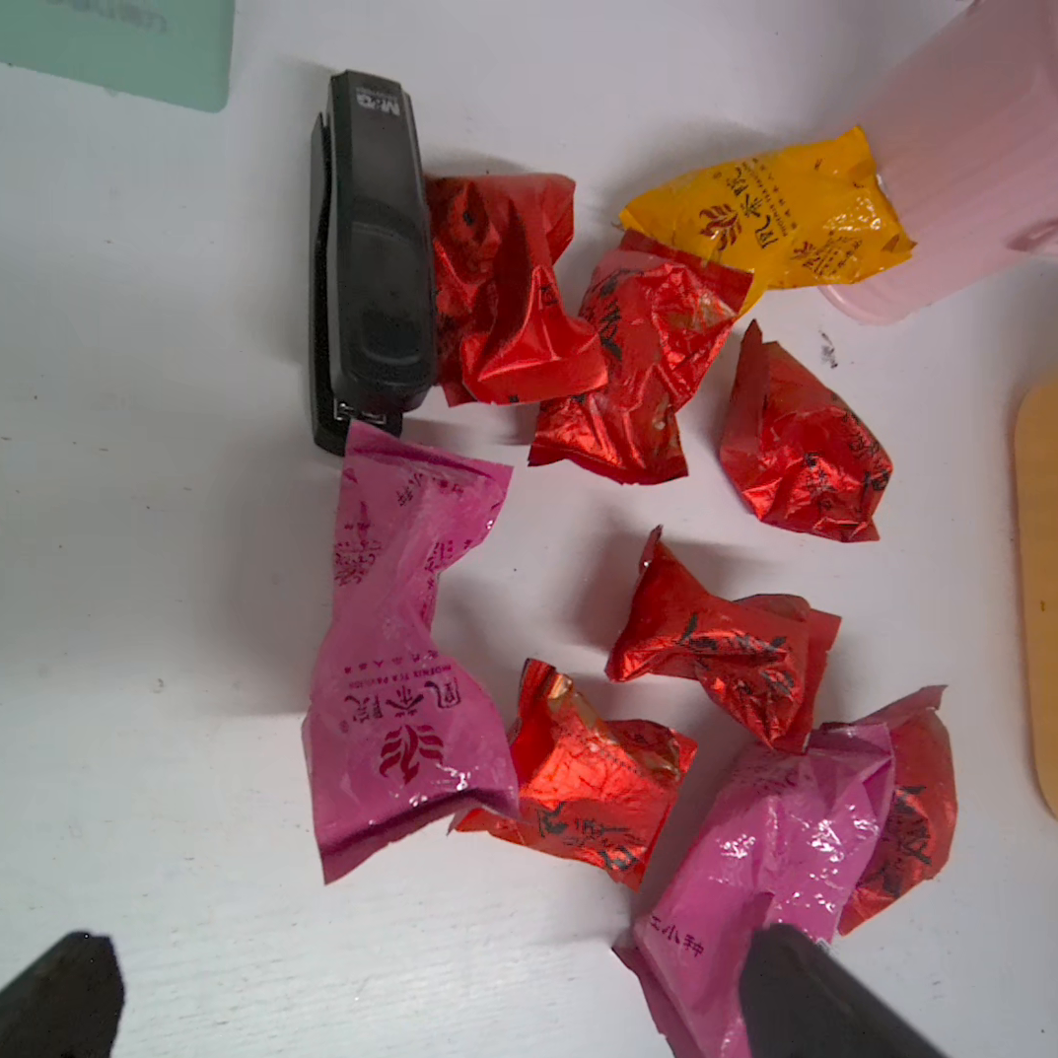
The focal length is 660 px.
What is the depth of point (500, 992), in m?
0.225
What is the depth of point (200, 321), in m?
0.210
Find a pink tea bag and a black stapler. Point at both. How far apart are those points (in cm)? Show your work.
Pink tea bag: at (402, 655), depth ~ 16.1 cm
Black stapler: at (370, 254), depth ~ 18.7 cm
Difference across the image ~ 10.4 cm
Depth difference = 18.7 - 16.1 = 2.6 cm
Distance = sqrt(difference across the image**2 + depth difference**2) = sqrt(10.4**2 + 2.6**2) = 10.7 cm
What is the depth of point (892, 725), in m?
0.238
